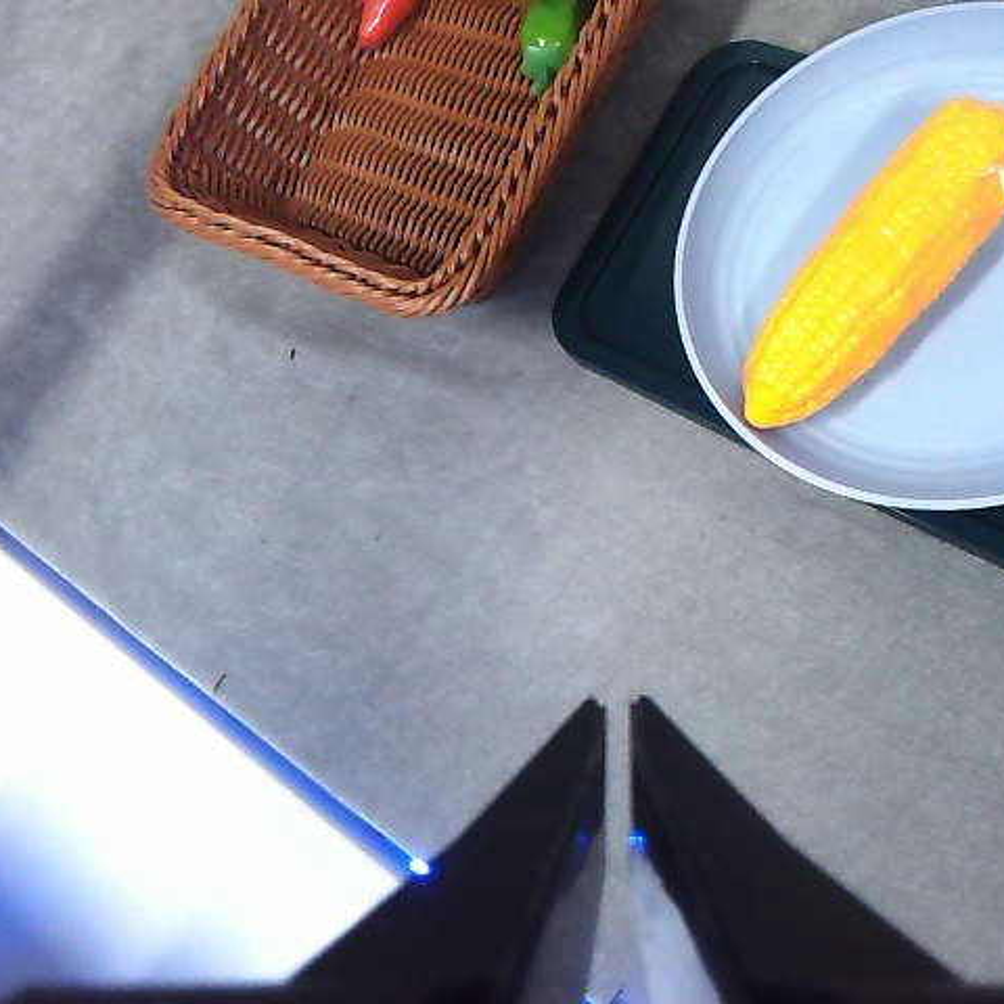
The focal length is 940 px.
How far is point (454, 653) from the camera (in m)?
0.390
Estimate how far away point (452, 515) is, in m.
0.409
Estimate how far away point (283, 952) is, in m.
0.375
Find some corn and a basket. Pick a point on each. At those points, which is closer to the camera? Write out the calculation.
Corn: at (952, 183), depth ≈ 32.4 cm
Basket: at (383, 172), depth ≈ 46.1 cm
Comparison: 32.4 < 46.1
Closer to the camera: corn
